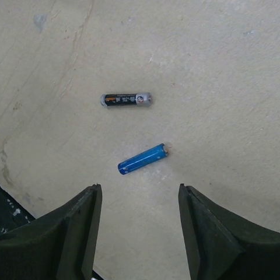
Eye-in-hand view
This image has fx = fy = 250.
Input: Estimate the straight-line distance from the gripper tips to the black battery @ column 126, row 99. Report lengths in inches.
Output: 3
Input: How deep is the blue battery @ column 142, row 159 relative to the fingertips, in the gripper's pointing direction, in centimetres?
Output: 4
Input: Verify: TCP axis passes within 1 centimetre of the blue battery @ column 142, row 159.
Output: No.
